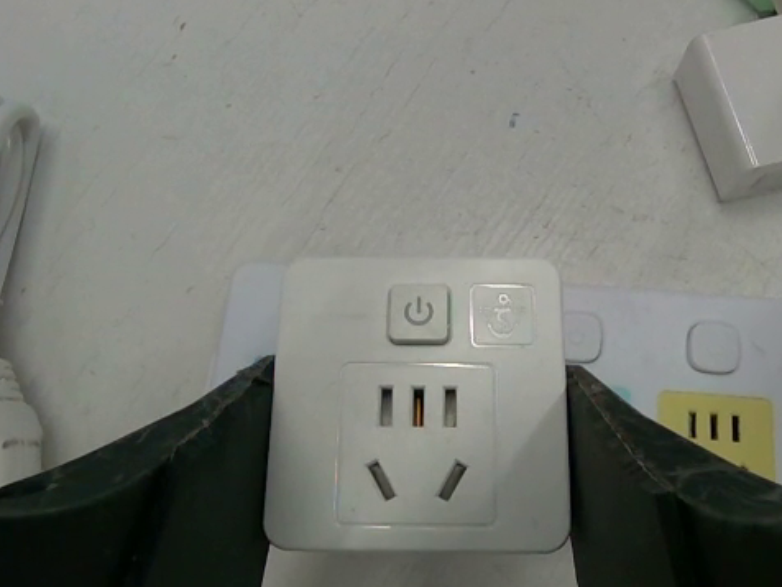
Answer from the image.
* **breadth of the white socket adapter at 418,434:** 0.057 m.
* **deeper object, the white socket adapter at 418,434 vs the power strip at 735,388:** The power strip.
